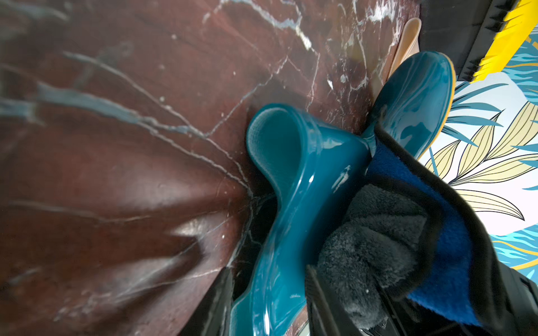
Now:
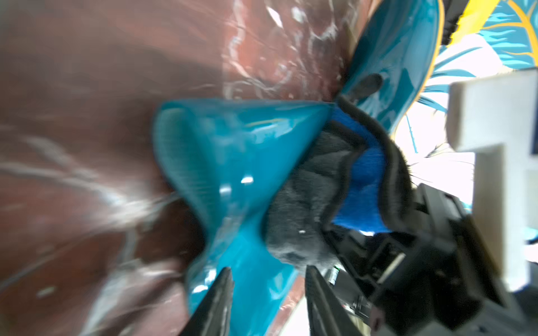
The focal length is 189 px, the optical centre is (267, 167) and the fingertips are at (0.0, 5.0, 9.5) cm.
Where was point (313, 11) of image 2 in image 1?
[353, 73]
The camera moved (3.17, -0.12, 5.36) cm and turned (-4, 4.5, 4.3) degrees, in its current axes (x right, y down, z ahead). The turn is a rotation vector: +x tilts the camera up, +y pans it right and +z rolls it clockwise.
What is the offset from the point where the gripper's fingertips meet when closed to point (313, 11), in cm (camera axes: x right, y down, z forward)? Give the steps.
In image 1: (353, 73)
Lens distortion: small
Corrected for the turn = (353, 73) rotated by (4, -4.5, -4.3) degrees = (331, 53)
Disparity in y = 53 - 11 = 42 px
Pixels from centre = 53 - 167 = -114 px
Depth = (focal length * move down - pixels from centre * move ahead) / disparity = (189 * (-0.12) - (-114) * 5.36) / 42 = (-22.68 - (-611.04)) / 42 = 588.36 / 42 = 14.0 cm
Right of the camera: about 3.4 cm
Down from the camera: about -10.8 cm
Offset = (right, down, depth) - fingertips = (3.4, -10.8, 14.0) - (0.0, 5.0, 9.5) = (3.4, -15.8, 4.5) cm
Between the fingers? no
